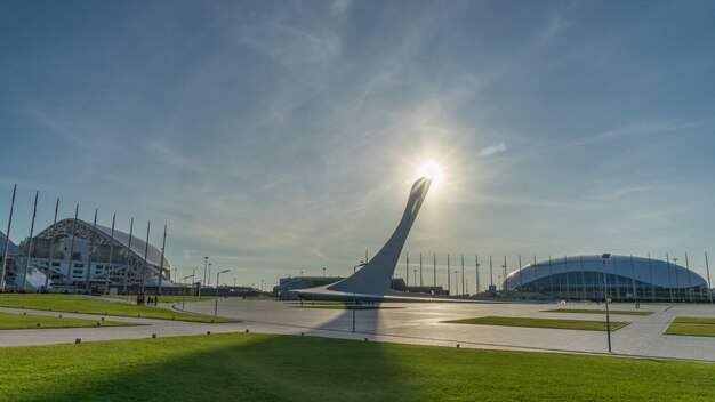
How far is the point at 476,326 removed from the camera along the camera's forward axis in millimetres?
31016

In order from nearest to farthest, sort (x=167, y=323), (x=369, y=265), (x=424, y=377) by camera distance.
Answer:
(x=424, y=377) < (x=167, y=323) < (x=369, y=265)

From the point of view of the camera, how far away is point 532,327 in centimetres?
3084

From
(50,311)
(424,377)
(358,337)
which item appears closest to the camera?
(424,377)

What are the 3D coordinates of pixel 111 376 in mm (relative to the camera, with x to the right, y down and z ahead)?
(-5262, 3748, 9680)

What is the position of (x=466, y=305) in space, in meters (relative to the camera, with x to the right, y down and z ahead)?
(18.14, 17.38, 75.31)

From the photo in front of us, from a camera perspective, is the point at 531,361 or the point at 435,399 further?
the point at 531,361

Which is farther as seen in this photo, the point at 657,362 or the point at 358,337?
the point at 358,337

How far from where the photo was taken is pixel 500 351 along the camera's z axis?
55.2 feet

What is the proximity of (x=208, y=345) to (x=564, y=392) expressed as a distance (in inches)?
464

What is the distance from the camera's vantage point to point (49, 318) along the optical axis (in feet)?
86.2

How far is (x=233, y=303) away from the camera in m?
70.3

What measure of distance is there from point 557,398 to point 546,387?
3.47 feet

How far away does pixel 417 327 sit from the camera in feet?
95.2

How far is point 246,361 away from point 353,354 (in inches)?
151

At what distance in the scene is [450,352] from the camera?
16031 millimetres

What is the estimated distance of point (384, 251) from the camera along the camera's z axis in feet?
249

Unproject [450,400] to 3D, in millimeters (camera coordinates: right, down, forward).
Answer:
(1716, 3673, 8344)

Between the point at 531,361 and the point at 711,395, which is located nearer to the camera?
the point at 711,395

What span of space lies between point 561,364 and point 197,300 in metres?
72.3

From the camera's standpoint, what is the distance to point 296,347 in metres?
16.2

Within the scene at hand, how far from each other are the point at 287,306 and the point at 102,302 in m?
21.5

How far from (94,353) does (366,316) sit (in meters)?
28.5
